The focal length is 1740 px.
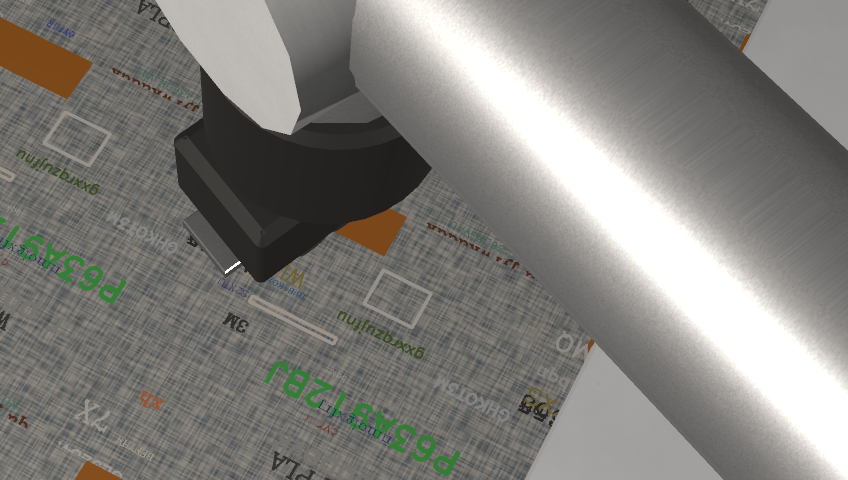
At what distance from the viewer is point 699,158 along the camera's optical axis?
1.038 feet

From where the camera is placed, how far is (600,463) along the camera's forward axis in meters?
0.871

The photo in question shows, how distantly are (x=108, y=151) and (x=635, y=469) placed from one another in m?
0.868

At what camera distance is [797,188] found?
1.027 ft

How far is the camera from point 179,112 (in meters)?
1.636

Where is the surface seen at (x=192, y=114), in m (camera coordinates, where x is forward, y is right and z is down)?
(1.636, -0.218, -0.118)

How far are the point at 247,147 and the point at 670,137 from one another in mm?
172

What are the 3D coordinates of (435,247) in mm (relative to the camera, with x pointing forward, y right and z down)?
(1594, 11, 7)

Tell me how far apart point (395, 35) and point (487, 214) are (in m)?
0.040

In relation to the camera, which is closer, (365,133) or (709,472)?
(365,133)

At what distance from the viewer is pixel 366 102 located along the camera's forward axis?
1.413ft

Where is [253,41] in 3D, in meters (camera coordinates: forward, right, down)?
(0.362, -0.036, -0.041)

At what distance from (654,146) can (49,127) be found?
1.364 meters

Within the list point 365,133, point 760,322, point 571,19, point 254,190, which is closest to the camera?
point 760,322

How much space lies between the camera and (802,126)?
0.326 m

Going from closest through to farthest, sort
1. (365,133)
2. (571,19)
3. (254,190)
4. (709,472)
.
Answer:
1. (571,19)
2. (365,133)
3. (254,190)
4. (709,472)

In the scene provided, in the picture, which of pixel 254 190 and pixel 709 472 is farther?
pixel 709 472

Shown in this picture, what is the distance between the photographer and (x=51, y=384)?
4.984 ft

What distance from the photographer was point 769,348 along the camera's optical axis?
0.305 m

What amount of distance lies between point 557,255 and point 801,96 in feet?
2.178

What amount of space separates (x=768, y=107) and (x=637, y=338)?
0.050m

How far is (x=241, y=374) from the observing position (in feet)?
5.029
